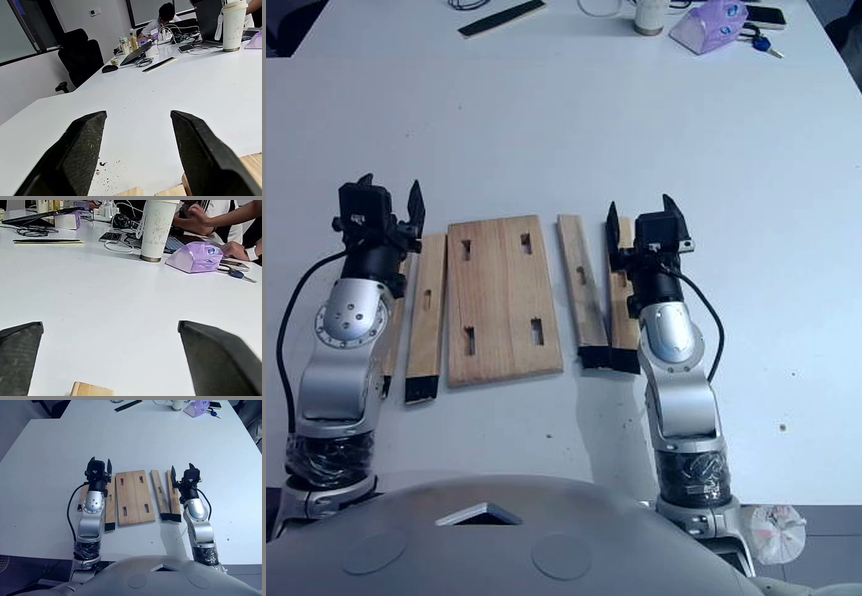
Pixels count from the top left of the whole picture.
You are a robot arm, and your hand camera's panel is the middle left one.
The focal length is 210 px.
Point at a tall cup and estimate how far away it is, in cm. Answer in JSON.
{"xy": [158, 223], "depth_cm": 56.0}
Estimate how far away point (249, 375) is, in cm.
5.7
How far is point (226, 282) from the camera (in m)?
0.52
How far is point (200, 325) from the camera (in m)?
0.09
